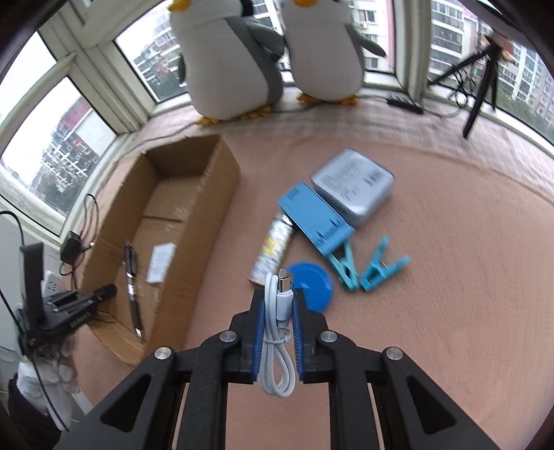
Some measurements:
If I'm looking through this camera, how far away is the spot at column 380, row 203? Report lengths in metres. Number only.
0.204
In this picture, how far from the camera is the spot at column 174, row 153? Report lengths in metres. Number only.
0.264
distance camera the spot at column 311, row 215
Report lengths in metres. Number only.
0.203
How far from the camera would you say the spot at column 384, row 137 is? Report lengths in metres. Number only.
0.250
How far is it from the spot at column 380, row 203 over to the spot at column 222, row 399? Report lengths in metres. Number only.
0.216
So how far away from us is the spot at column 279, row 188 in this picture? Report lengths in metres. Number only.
0.249
